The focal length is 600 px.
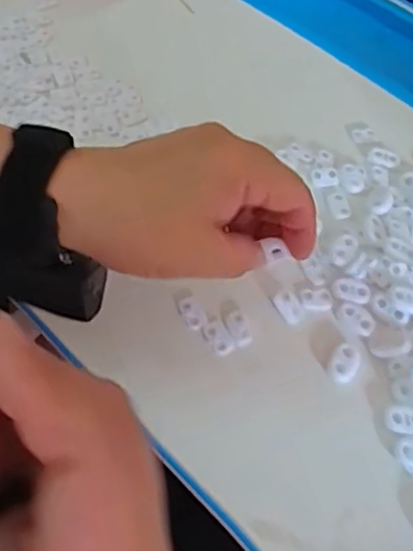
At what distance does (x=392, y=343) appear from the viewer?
0.354 m

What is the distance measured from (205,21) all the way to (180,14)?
21 millimetres

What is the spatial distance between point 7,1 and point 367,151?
0.982 ft

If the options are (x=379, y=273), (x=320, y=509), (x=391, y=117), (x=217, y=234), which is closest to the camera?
(x=217, y=234)

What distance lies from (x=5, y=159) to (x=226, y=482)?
190 mm

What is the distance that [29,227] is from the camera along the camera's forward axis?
26.2cm

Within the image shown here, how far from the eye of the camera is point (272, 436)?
33.3cm

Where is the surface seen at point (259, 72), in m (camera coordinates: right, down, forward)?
(0.040, -0.153, 0.440)

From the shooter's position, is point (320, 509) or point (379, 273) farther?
point (379, 273)

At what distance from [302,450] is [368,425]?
38 millimetres

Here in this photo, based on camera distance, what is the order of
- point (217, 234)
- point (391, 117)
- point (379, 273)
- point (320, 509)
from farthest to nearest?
1. point (391, 117)
2. point (379, 273)
3. point (320, 509)
4. point (217, 234)

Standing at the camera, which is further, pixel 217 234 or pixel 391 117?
pixel 391 117

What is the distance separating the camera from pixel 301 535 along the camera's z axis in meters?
0.318

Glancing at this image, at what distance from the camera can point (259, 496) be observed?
1.053ft

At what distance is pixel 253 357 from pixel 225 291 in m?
0.040

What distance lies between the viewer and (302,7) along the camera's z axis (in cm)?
50.4

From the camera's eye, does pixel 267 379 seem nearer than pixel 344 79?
Yes

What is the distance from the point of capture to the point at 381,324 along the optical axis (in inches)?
14.17

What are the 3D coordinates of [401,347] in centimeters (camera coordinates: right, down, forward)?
(10.5, 3.6, 35.0)

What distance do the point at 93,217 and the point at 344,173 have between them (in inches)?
8.53

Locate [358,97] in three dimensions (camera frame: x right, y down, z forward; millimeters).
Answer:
(112, -132, 438)

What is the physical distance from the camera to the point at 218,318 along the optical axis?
0.354m

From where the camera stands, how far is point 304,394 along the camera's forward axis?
1.124 ft
